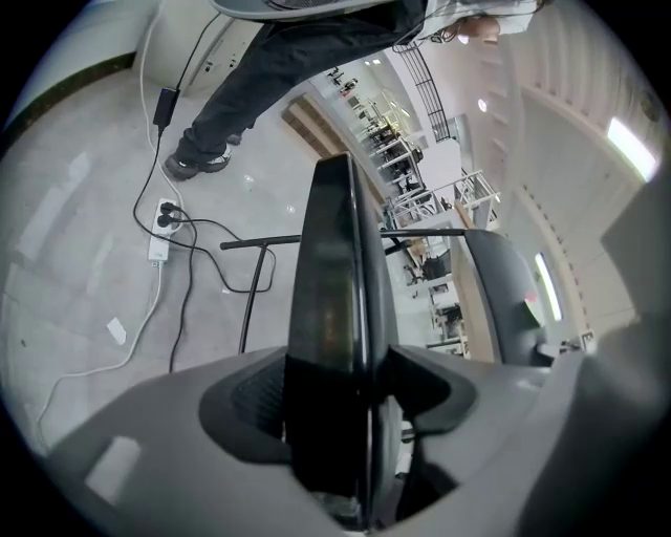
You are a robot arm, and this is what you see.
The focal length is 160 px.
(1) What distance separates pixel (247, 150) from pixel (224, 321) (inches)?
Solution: 33.0 inches
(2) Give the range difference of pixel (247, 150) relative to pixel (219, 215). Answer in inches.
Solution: 6.6 inches
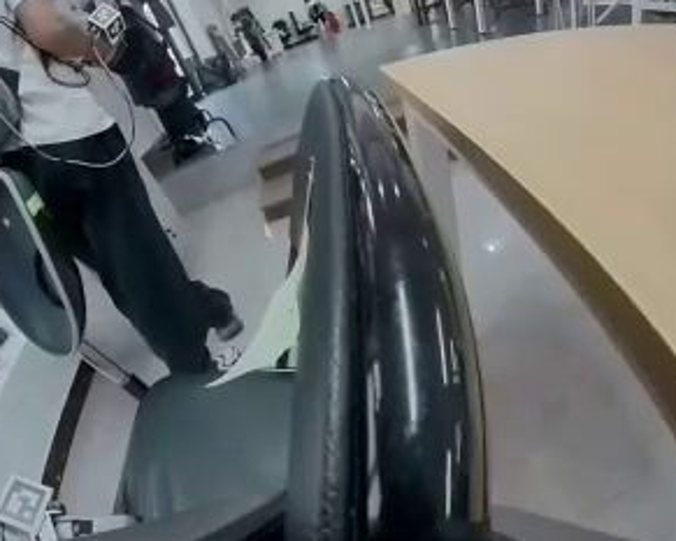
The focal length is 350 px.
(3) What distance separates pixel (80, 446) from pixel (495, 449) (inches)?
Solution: 62.5 inches
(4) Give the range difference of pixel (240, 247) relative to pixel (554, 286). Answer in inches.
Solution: 31.1 inches
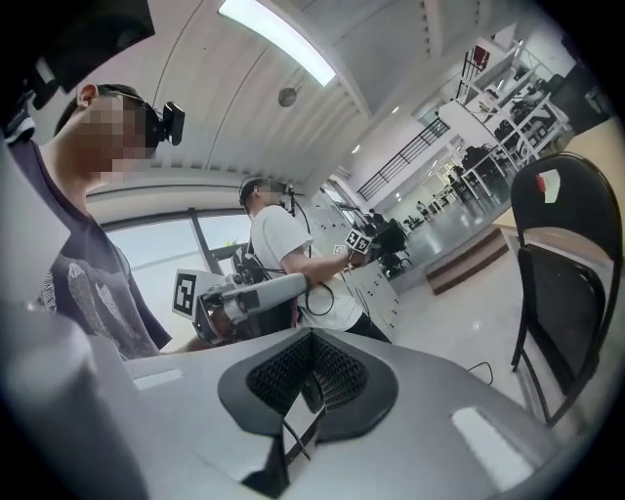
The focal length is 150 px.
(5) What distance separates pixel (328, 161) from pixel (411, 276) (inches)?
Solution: 101.1 inches
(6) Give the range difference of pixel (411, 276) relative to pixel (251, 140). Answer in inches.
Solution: 28.6 inches
